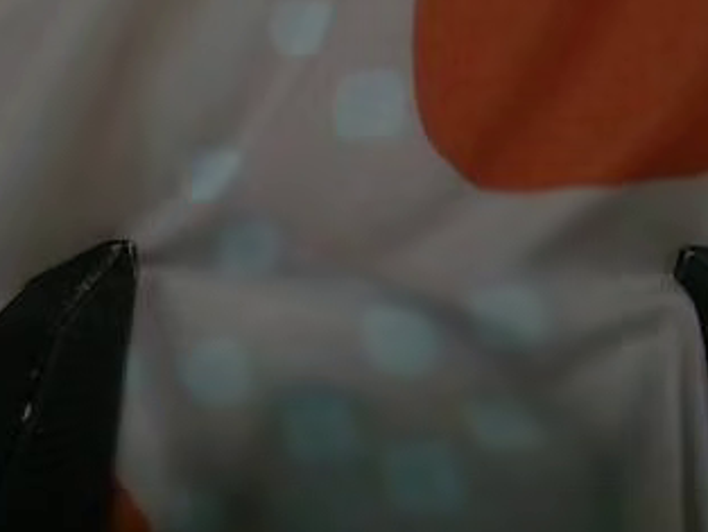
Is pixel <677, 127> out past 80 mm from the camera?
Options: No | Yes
Yes
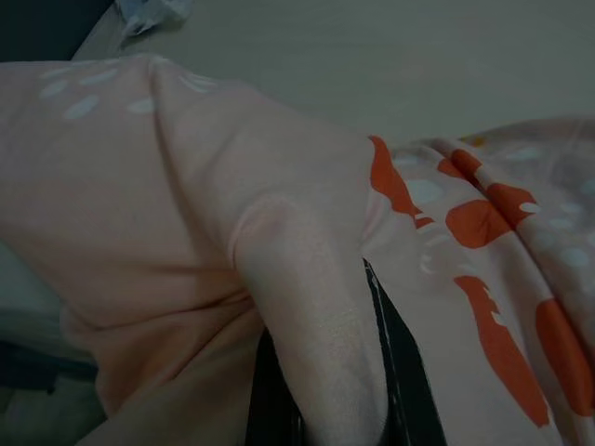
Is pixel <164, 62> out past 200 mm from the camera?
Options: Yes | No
No
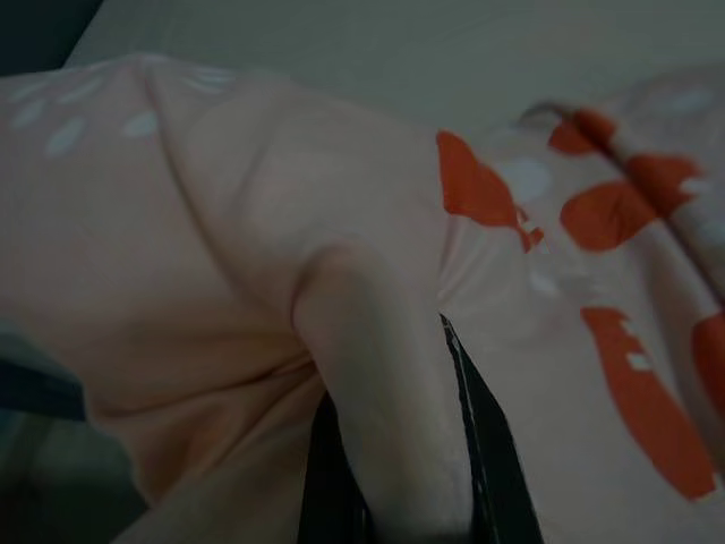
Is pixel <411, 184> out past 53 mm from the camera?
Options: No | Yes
Yes
